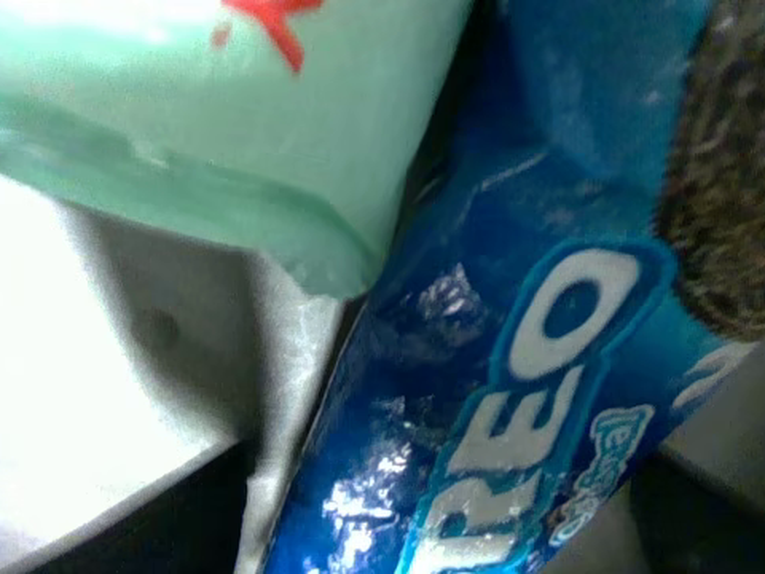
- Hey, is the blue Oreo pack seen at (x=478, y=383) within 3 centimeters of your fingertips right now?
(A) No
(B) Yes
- (A)
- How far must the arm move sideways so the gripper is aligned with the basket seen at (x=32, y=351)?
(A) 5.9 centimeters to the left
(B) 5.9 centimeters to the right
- (A)
